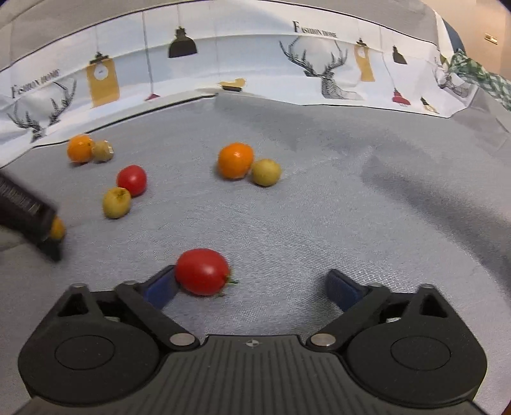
narrower than 0.01 metres, the red tomato at (201,270)?
No.
narrower than 0.02 metres, the orange at (235,157)?
No.
So how far away from us is the orange at (235,157) in this picture? Answer in a sentence.
I'd estimate 0.215 metres.
